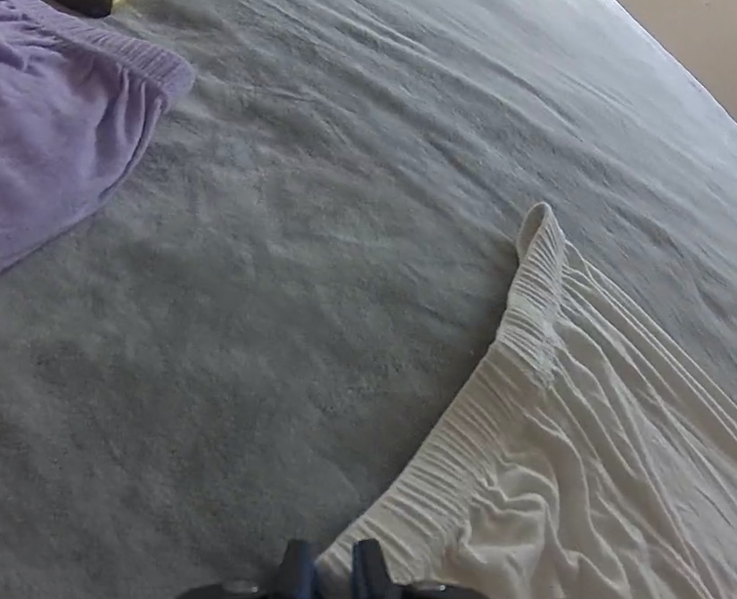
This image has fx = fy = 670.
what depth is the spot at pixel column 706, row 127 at 39.1 inches
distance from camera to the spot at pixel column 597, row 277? 13.6 inches
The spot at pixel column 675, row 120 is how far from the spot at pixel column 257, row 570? 34.2 inches
